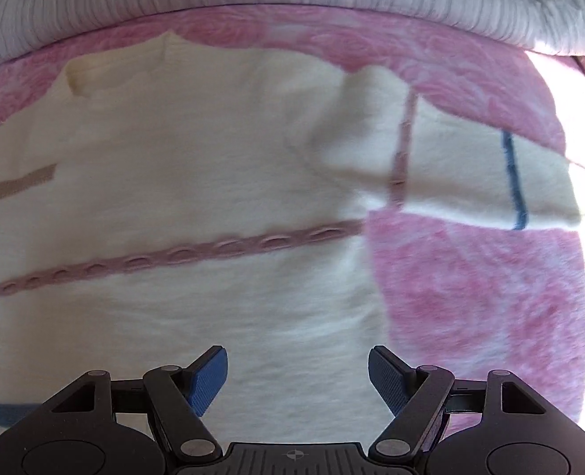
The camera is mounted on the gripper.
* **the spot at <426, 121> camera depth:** 0.306 metres
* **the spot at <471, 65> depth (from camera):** 0.359 metres
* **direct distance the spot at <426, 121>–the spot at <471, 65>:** 0.170 metres
